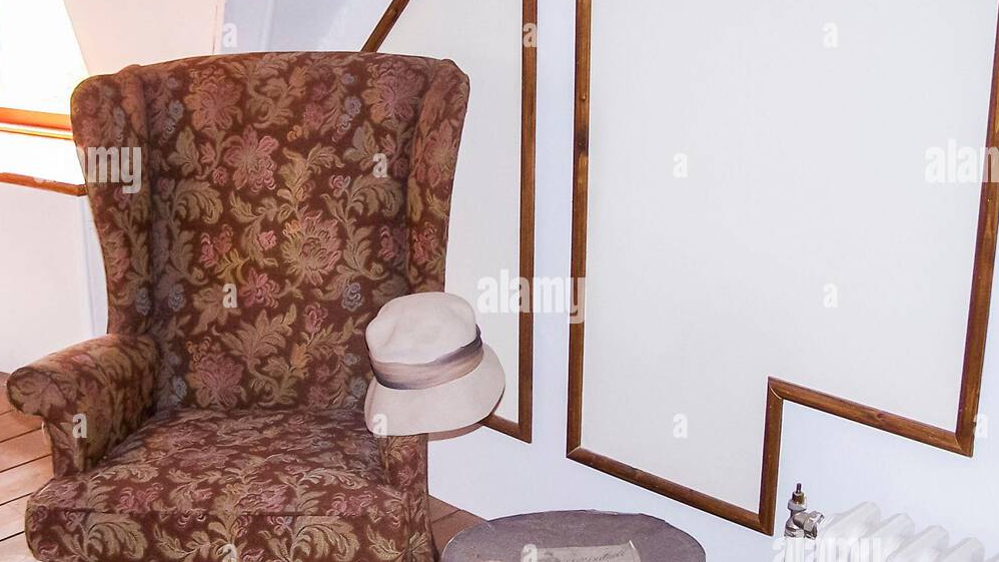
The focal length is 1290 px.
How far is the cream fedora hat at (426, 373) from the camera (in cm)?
209.4
